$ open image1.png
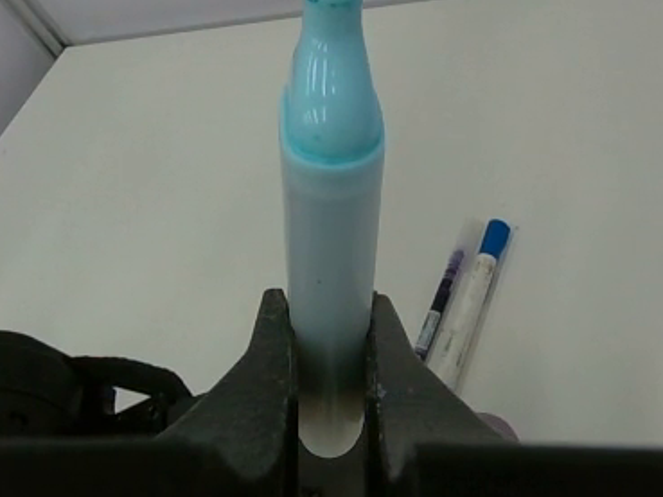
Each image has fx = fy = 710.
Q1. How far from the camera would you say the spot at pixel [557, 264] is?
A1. 488 millimeters from the camera.

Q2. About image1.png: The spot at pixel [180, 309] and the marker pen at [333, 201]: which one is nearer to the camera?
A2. It looks like the marker pen at [333, 201] is nearer.

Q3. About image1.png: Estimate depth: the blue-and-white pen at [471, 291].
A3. It's roughly 487 millimeters from the lens.

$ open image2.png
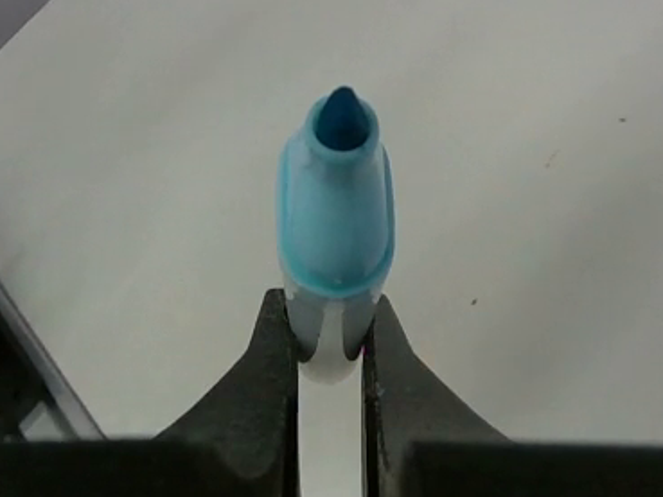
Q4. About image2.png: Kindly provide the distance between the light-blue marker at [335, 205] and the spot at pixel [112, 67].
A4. approx 565 millimeters

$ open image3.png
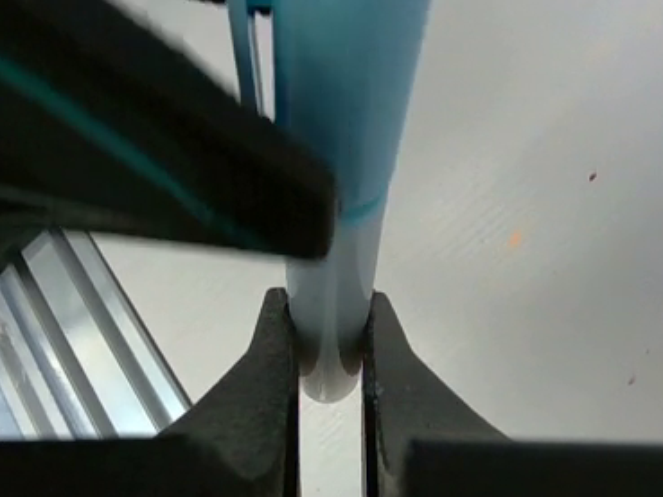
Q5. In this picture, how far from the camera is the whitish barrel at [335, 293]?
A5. Approximately 105 millimeters.

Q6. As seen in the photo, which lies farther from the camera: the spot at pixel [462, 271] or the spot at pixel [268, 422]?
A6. The more distant is the spot at pixel [462, 271].

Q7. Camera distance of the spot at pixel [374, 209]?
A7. That's 89 millimeters.

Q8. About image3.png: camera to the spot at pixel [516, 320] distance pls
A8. Around 287 millimeters.

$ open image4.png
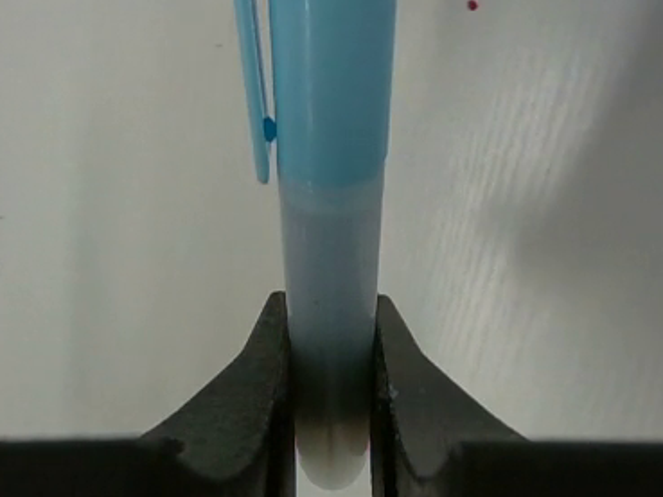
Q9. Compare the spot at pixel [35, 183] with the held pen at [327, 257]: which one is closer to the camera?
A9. The held pen at [327, 257], it seems.

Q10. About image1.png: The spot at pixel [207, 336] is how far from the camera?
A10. Estimated at 573 millimeters.

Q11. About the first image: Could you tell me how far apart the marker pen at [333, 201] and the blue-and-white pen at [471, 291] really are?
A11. My estimate is 408 millimeters.

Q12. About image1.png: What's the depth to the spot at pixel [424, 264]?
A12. 531 millimeters, roughly.

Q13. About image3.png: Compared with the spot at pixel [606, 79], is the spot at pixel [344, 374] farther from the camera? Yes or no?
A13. no

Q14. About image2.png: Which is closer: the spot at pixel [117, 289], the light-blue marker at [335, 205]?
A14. The light-blue marker at [335, 205] is nearer the lens.

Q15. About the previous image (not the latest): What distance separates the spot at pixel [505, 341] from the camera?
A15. 287 millimeters from the camera.

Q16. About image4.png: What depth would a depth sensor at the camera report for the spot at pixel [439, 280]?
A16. Close to 198 millimeters.

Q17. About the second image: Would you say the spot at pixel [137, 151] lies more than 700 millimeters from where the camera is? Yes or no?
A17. no

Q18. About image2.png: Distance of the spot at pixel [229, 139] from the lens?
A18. That's 509 millimeters.

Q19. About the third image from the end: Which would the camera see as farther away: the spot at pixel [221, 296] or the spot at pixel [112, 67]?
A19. The spot at pixel [112, 67] is deeper.

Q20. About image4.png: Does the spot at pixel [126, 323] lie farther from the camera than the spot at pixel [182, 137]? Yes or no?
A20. yes

